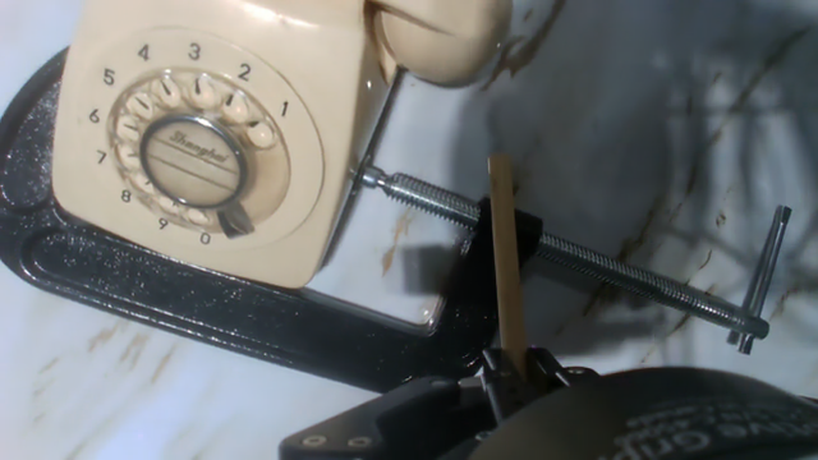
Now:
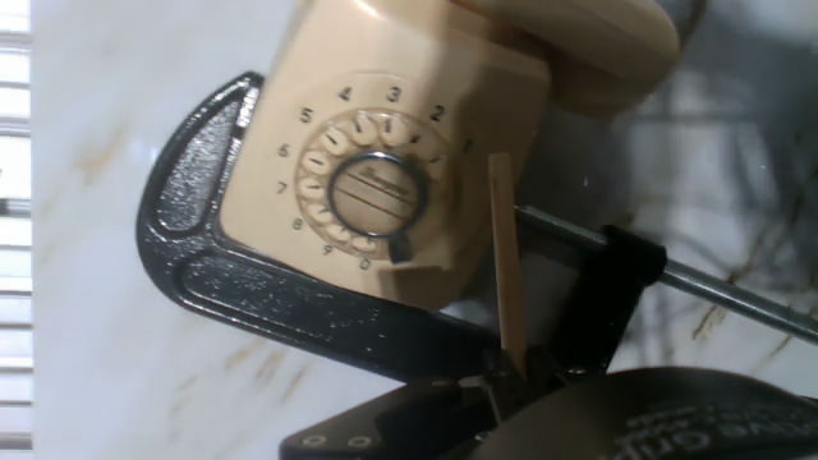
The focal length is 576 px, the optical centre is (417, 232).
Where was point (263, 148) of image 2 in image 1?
[75, 115]
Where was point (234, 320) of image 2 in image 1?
[93, 300]
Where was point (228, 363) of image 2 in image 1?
[90, 345]
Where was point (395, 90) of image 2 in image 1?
[195, 46]
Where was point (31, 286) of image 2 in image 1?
out of view
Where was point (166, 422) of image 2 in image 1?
[30, 405]
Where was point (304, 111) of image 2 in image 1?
[107, 73]
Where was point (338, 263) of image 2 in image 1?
[176, 238]
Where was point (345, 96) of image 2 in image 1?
[144, 54]
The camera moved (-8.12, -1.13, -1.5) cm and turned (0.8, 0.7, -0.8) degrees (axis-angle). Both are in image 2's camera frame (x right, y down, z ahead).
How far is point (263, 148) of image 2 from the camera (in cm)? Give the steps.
Same point in image 1: (75, 115)
Lens distortion: small
With the camera's turn undone = (75, 115) rotated by (-0.8, -0.7, 0.8) degrees = (68, 118)
Shift in x = 68 - 263 = -195 px
Pixels from centre = 68 - 417 = -349 px
Depth = (focal length * move right - pixels from centre * move ahead) / shift = (576 * (-8.12) - (-349) * (-1.5)) / (-195) = (-4677.12 - 523.5) / (-195) = -5200.62 / (-195) = 26.7 cm
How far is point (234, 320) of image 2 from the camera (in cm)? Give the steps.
Same point in image 1: (93, 300)
Lens distortion: small
With the camera's turn undone = (93, 300) rotated by (-0.8, -0.7, 0.8) degrees = (82, 304)
Shift in x = 82 - 234 = -152 px
Pixels from centre = 82 - 417 = -335 px
Depth = (focal length * move right - pixels from centre * move ahead) / shift = (576 * (-8.12) - (-335) * (-1.5)) / (-152) = (-4677.12 - 502.5) / (-152) = -5179.62 / (-152) = 34.1 cm
